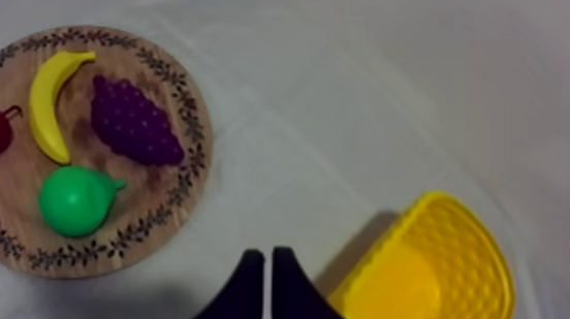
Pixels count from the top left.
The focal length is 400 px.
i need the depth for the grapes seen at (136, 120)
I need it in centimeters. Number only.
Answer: 36.6
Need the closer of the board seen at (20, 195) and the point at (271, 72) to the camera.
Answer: board seen at (20, 195)
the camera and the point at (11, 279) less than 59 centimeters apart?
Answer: Yes
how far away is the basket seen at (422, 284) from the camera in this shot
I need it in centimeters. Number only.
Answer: 45.6
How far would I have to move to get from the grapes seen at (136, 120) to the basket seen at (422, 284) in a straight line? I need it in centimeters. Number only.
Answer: 37.6
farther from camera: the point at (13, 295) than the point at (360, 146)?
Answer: No
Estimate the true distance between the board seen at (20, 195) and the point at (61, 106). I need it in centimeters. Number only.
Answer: 11.0
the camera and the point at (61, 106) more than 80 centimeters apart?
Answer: No
